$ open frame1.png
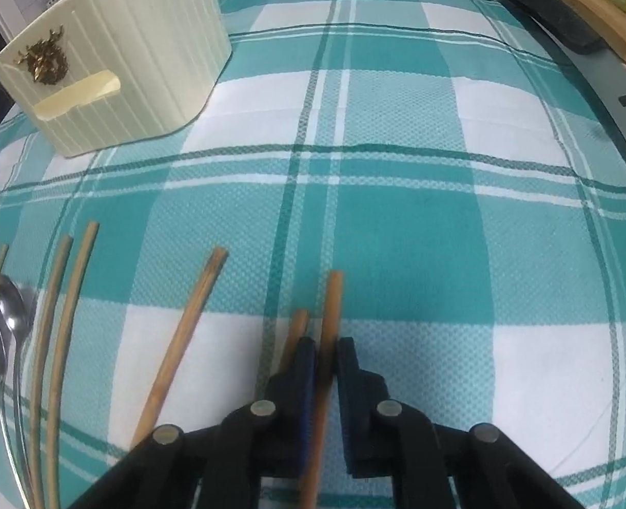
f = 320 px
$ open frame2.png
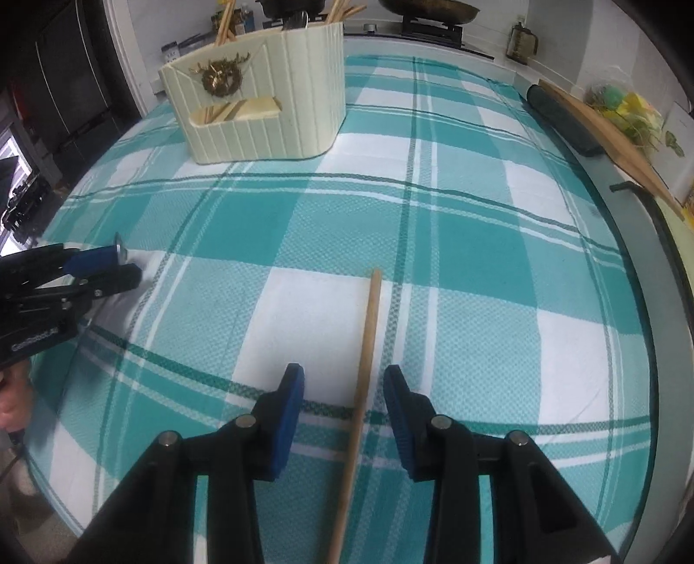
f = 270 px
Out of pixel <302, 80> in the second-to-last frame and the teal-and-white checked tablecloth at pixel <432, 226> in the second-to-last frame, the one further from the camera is pixel <302, 80> in the second-to-last frame.
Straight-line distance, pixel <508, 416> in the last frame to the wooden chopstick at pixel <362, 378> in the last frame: 3.4 inches.
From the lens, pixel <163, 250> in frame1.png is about 6.1 inches away.
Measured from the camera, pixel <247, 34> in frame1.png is 9.8 inches away.
